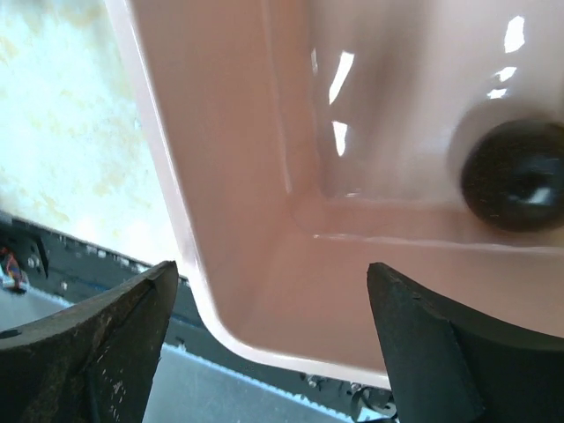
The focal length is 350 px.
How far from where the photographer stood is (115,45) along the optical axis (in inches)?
11.25

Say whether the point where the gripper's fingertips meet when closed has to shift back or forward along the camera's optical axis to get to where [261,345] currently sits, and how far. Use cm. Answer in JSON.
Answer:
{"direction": "forward", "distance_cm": 2.3}

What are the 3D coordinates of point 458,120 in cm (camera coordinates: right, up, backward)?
(11.7, 6.2, -22.6)

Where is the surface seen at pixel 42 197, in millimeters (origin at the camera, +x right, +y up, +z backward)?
(-288, 20, -411)

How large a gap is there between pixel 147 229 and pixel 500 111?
13.23 inches

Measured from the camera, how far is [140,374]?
0.108m

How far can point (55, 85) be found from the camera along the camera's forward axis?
326 millimetres

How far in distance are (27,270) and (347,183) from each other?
46.6cm

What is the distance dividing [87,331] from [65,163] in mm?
359

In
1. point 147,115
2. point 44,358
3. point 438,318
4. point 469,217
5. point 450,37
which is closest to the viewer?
point 44,358

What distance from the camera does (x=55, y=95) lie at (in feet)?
1.089

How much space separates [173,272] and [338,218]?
155 mm

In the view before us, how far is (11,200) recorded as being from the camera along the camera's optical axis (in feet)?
1.427

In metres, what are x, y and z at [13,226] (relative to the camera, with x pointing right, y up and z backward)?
(-0.353, -0.015, -0.449)

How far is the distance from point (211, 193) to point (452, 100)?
168 mm

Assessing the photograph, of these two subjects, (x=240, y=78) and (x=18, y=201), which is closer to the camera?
(x=240, y=78)

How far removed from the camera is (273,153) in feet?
0.758

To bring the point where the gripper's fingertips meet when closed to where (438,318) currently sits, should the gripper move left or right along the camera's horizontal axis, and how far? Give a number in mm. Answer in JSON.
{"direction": "right", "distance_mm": 42}

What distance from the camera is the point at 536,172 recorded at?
171 millimetres

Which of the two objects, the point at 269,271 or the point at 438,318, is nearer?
the point at 438,318

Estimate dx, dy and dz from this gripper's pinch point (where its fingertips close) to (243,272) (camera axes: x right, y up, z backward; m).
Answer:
(-0.018, -0.013, -0.046)

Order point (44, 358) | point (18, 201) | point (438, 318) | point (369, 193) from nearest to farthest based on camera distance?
point (44, 358), point (438, 318), point (369, 193), point (18, 201)

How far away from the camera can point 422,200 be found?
0.853ft

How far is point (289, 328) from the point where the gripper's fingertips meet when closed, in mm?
50

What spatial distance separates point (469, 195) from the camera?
0.659ft

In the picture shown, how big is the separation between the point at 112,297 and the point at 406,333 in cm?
8.6

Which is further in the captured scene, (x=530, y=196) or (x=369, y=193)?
(x=369, y=193)
